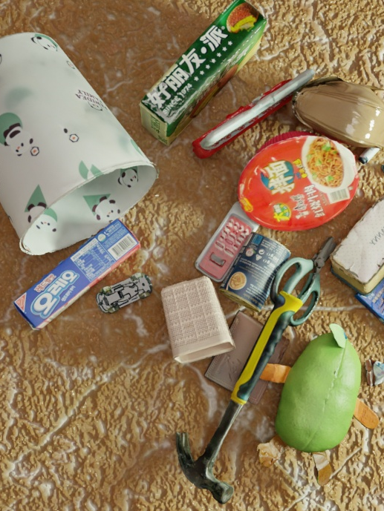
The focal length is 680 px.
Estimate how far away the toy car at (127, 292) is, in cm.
108.0
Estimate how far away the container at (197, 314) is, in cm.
105.6
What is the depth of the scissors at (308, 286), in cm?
110.6
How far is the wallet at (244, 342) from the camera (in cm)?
110.1
